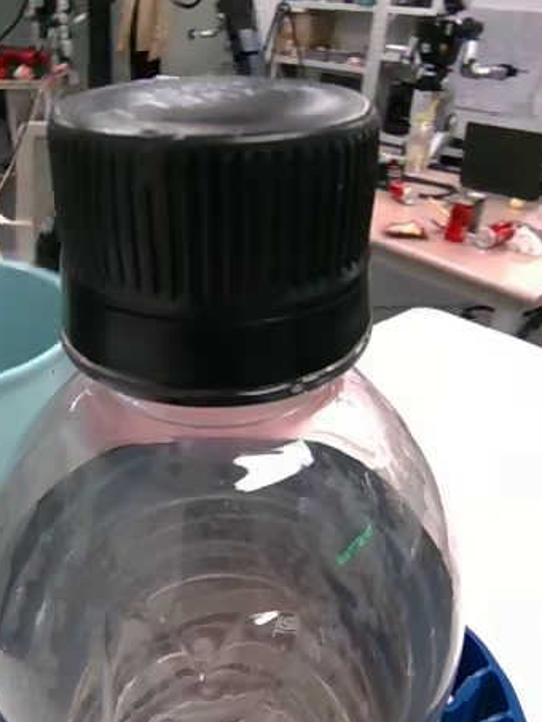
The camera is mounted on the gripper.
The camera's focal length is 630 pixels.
I need to know which of the surface at (206, 43) and the surface at (502, 456) is farther from the camera. Tell me briefly.
The surface at (206, 43) is the more distant one.

Could you estimate how far the surface at (480, 584) is from the camera, in m? Tell me briefly.
Maybe 0.47 m.

Report the depth value at the surface at (450, 82). (Unit: m) Tell me briefly.
That's 5.25 m.

Measure the surface at (480, 584) to the surface at (391, 26), straight line. (Unit: m) Tell me briefly.
7.36 m

Tell me if the surface at (490, 631) is nearer to the camera than 0.2 m.
No

Depth estimate for the surface at (391, 26), please. (Unit: m) Tell me briefly.
The depth is 6.78 m.

